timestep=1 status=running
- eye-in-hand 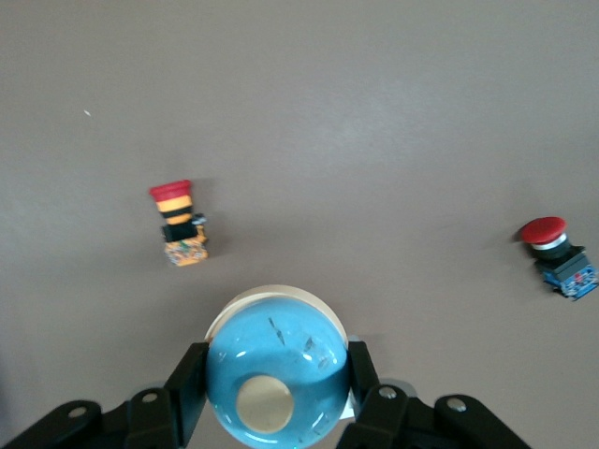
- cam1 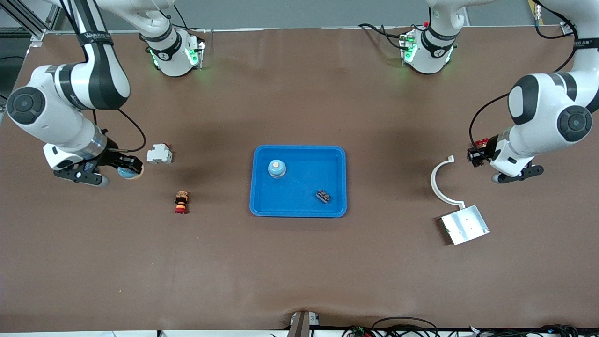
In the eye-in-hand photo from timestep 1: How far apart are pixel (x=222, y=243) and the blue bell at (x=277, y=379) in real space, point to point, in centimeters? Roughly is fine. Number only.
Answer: 25
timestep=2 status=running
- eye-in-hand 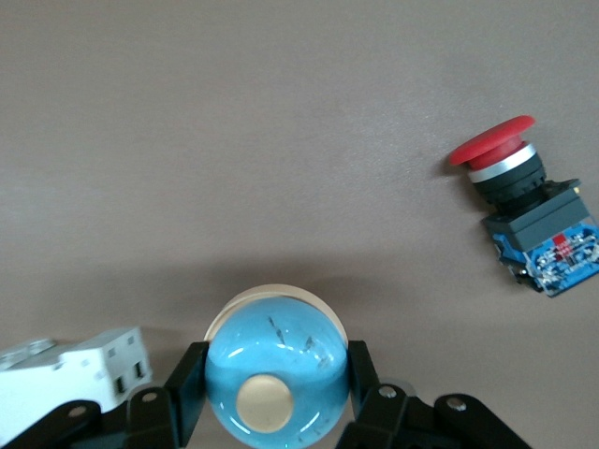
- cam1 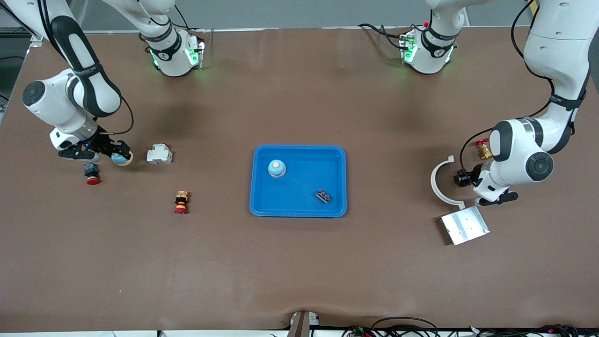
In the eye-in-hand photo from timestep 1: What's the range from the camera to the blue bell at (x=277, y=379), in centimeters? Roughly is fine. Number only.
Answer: 13
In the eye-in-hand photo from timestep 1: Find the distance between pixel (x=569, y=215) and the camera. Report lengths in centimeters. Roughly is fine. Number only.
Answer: 36
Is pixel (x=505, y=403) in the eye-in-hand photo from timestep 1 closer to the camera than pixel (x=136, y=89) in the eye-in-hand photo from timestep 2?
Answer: nope
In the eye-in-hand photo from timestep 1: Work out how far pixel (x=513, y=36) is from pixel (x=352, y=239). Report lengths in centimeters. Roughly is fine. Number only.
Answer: 25
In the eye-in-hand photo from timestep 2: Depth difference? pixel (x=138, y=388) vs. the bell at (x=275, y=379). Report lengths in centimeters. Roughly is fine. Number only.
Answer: 7
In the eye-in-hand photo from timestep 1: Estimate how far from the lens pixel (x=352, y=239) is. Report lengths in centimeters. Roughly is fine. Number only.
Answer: 36
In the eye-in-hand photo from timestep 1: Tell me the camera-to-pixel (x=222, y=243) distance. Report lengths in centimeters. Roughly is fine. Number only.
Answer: 36
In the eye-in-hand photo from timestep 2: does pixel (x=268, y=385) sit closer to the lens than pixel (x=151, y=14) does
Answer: yep
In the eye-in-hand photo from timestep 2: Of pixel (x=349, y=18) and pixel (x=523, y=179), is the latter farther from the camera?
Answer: nope
